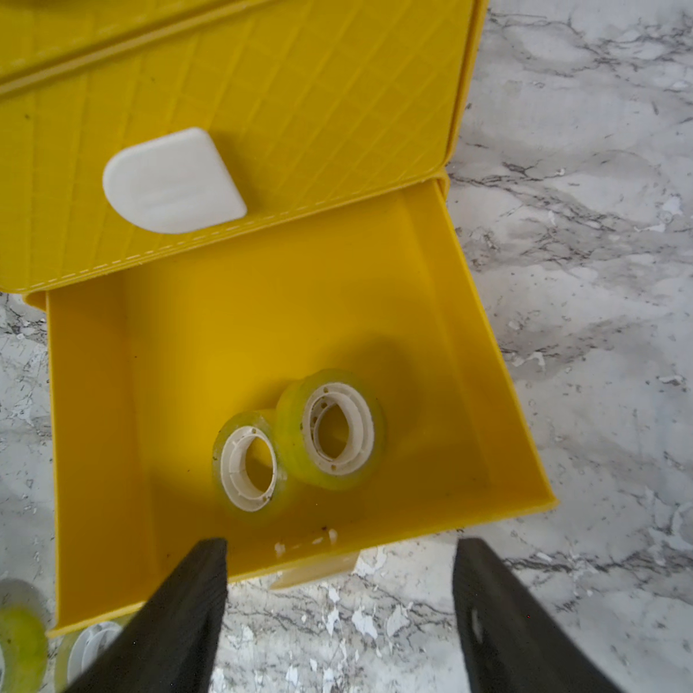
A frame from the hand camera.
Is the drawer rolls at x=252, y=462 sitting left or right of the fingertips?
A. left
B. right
A
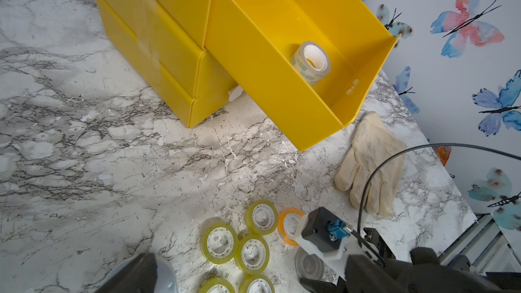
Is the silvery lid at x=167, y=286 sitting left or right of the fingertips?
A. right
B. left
B
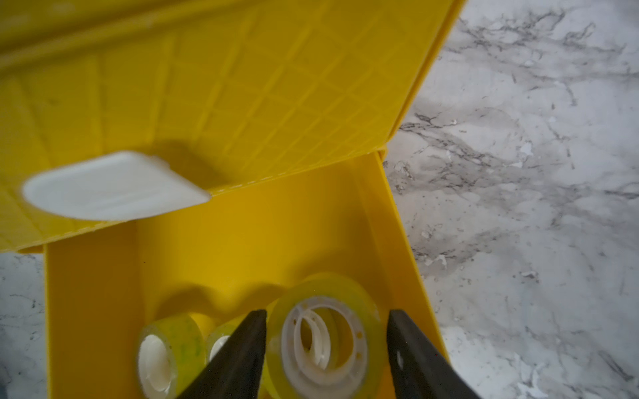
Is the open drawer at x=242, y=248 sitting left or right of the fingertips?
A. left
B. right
A
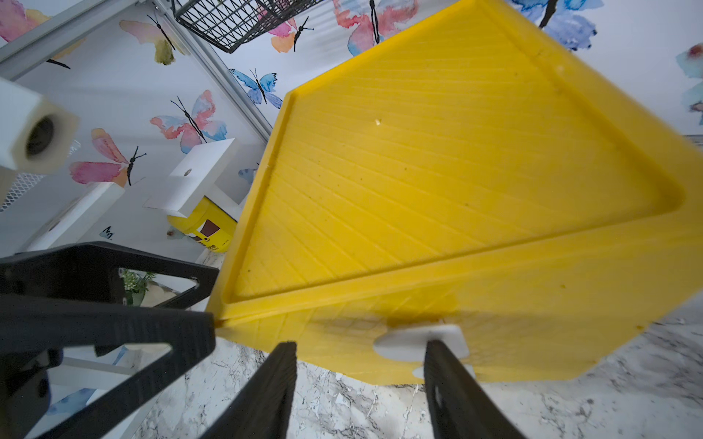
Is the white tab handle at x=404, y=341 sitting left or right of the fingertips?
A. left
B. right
B
